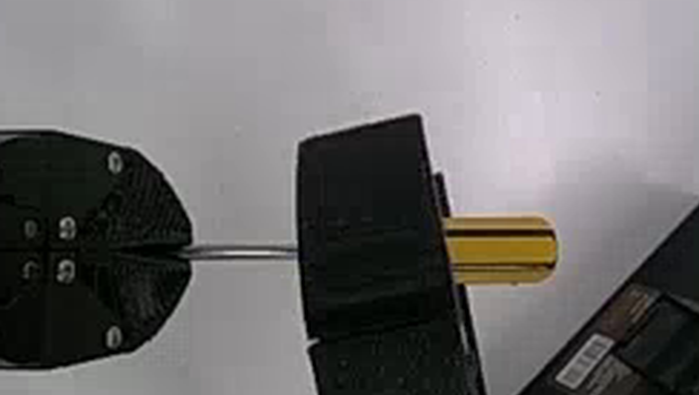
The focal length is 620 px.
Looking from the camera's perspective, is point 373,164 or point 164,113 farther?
point 164,113

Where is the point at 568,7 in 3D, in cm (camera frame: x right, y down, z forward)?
(13.7, -11.9, 39.1)

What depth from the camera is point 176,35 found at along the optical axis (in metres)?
0.280

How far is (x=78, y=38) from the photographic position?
0.860 feet

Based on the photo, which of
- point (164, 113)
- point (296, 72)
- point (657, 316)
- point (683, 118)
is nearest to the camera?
point (164, 113)

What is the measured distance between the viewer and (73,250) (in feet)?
0.480

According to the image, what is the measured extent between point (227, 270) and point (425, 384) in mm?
227

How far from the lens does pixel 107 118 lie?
0.272 meters

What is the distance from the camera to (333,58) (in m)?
0.319

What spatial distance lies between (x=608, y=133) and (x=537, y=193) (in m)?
0.076

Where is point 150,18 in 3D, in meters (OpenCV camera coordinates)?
(-0.084, -0.075, 0.274)

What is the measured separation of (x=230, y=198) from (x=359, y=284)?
8.63 inches

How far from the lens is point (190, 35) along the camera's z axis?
0.283 meters

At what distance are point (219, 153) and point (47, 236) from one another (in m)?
0.161

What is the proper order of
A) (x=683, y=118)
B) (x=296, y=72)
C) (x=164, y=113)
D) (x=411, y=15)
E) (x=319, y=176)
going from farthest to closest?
(x=683, y=118) > (x=411, y=15) > (x=296, y=72) > (x=164, y=113) > (x=319, y=176)

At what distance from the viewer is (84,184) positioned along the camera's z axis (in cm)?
15.0

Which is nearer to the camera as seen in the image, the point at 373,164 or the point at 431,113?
the point at 373,164

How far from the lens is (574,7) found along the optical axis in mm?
393

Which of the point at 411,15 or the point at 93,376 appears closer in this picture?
the point at 93,376

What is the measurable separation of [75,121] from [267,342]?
143mm

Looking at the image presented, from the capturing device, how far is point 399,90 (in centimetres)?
34.2

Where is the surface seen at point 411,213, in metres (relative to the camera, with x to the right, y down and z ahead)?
(0.010, 0.003, 0.100)

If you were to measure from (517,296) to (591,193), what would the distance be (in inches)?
3.69
